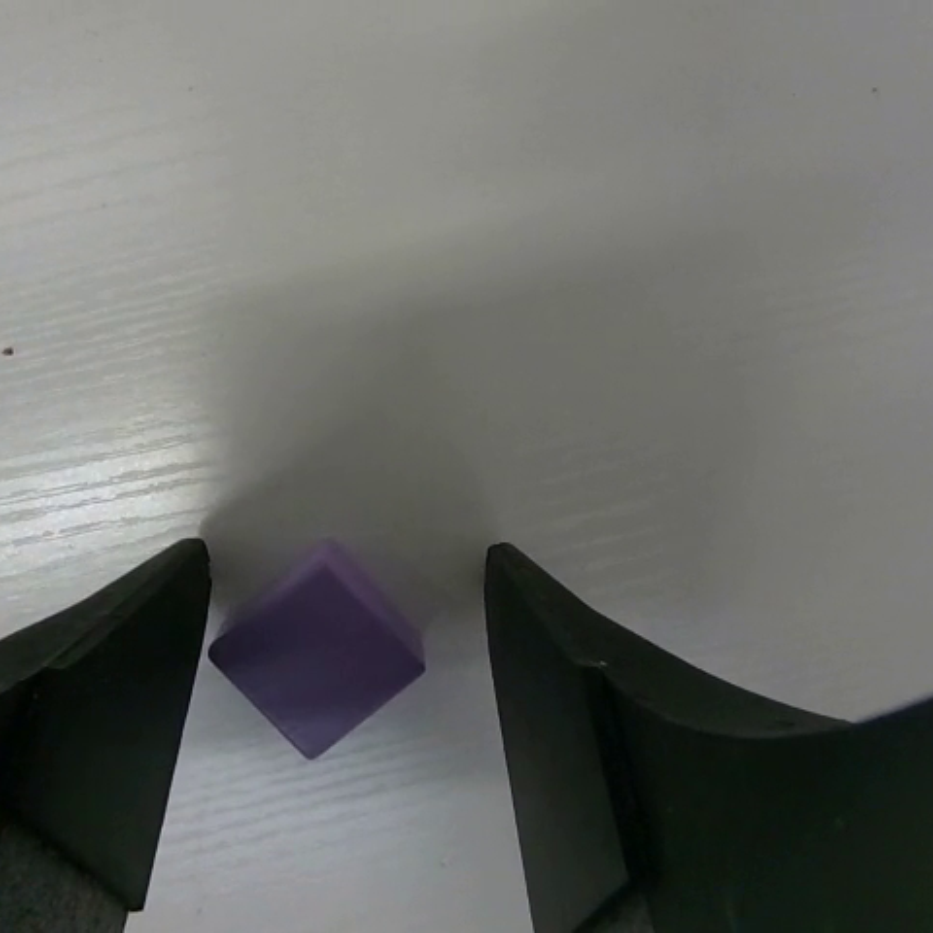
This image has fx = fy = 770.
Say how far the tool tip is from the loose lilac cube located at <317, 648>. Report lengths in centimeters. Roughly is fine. 2 centimeters.
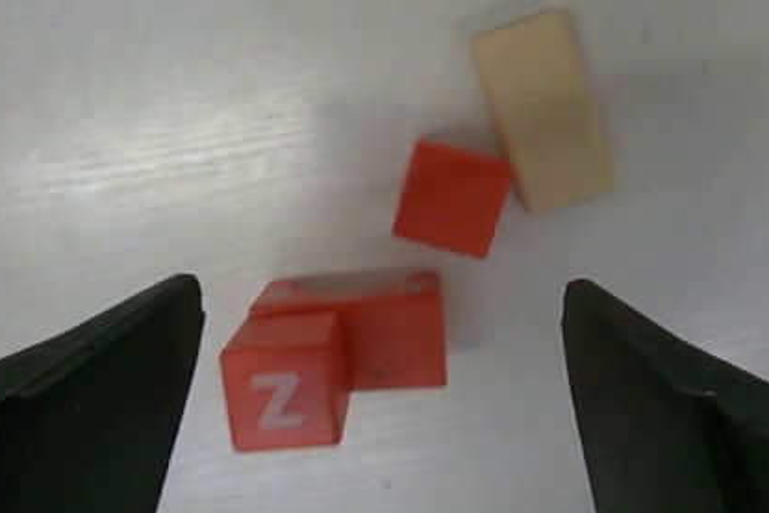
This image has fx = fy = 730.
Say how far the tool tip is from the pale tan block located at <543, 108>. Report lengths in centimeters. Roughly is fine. 10 centimeters.
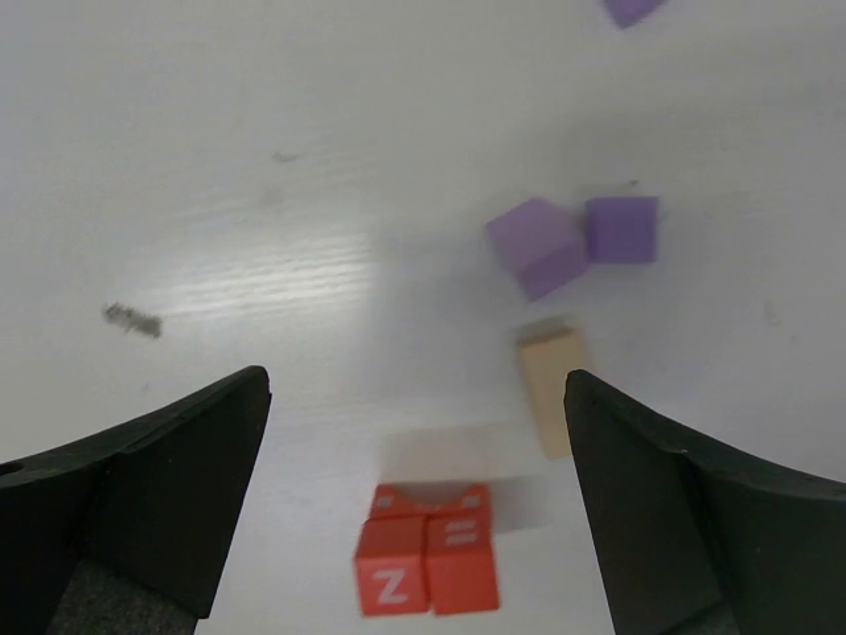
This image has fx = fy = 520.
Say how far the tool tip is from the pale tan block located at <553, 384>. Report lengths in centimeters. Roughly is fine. 12 centimeters.
